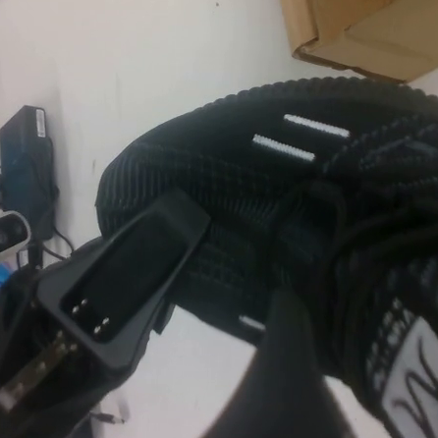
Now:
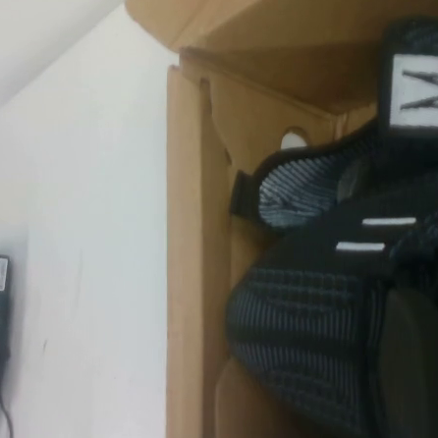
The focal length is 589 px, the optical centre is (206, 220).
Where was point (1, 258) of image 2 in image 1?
[38, 110]
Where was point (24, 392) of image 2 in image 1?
[79, 212]
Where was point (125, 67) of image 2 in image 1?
out of view
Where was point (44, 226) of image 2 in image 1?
[73, 73]
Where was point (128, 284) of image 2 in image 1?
[167, 75]
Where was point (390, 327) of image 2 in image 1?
on the gripper
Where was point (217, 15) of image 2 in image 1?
out of view
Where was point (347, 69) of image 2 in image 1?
out of view
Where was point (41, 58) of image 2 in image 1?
out of view
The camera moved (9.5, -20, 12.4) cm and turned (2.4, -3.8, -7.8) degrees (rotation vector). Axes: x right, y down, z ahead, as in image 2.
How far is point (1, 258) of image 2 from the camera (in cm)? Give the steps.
Same point in image 1: (38, 110)
Lens distortion: small
Corrected for the turn = (38, 110) rotated by (-2.4, 3.8, 7.8) degrees = (95, 118)
Shift in y = 118 - 258 = -140 px
Pixels from centre = 118 - 220 = -102 px
Depth = (focal length * move down - pixels from centre * move ahead) / shift = (589 * (-20) - (-102) * 12.4) / (-140) = (-11780 - (-1264.8)) / (-140) = -10515.2 / (-140) = 75.1 cm
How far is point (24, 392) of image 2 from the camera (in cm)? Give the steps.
Same point in image 1: (79, 212)
Lens distortion: small
Corrected for the turn = (79, 212) rotated by (-2.4, 3.8, 7.8) degrees = (120, 222)
Shift in y = 222 - 392 = -170 px
Pixels from centre = 222 - 220 = 2 px
Depth = (focal length * move down - pixels from centre * move ahead) / shift = (589 * (-20) - 2 * 12.4) / (-170) = (-11780 - 24.8) / (-170) = -11804.8 / (-170) = 69.4 cm
